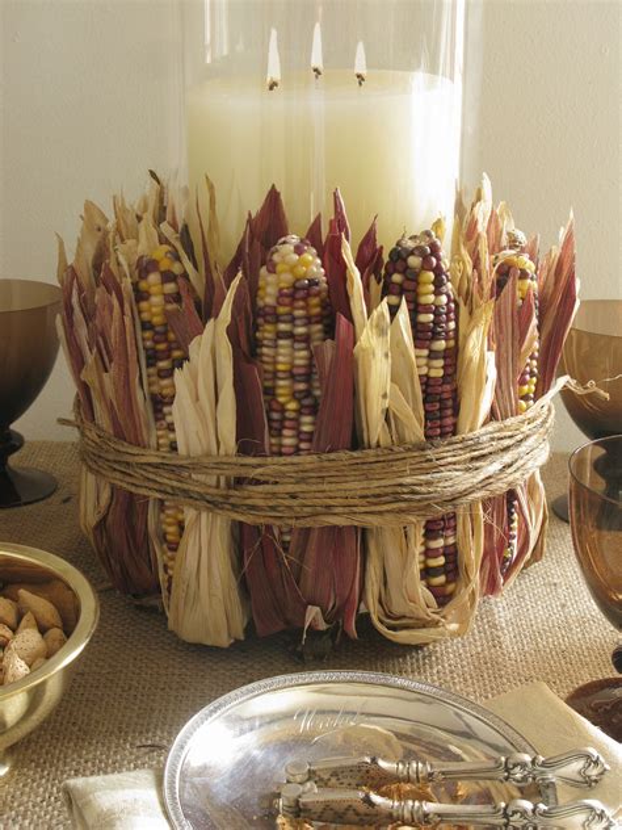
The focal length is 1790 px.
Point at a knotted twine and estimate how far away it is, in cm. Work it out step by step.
Pixel: (332, 476)
Edges: (92, 472), (545, 460)
Size in pixels = sqrt((545 - 92)**2 + (472 - 460)**2) = 453 px
Physical size ~ 22.6 cm
Depth = focal length * physical size / size in pixels = 1790 * 22.6 / 453 = 89.3 cm
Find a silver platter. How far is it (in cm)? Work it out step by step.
Pixel: (316, 729)
Edges: (167, 761), (503, 721)
Size in pixels = sqrt((503 - 167)**2 + (761 - 721)**2) = 338 px
Physical size ~ 15.9 cm
Depth = focal length * physical size / size in pixels = 1790 * 15.9 / 338 = 84.2 cm
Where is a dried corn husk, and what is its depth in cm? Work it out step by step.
Pixel: (207, 532)
Edges: (207, 642), (236, 277)
Size in pixels = sqrt((236 - 207)**2 + (642 - 277)**2) = 366 px
Physical size ~ 18.7 cm
Depth = focal length * physical size / size in pixels = 1790 * 18.7 / 366 = 91.5 cm
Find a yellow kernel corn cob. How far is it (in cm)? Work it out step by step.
Pixel: (433, 376)
Edges: (420, 234), (446, 602)
Size in pixels = sqrt((446 - 420)**2 + (602 - 234)**2) = 369 px
Physical size ~ 18.3 cm
Depth = focal length * physical size / size in pixels = 1790 * 18.3 / 369 = 88.8 cm
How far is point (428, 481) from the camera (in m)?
0.888
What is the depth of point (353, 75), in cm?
94.9
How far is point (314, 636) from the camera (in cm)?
94.2
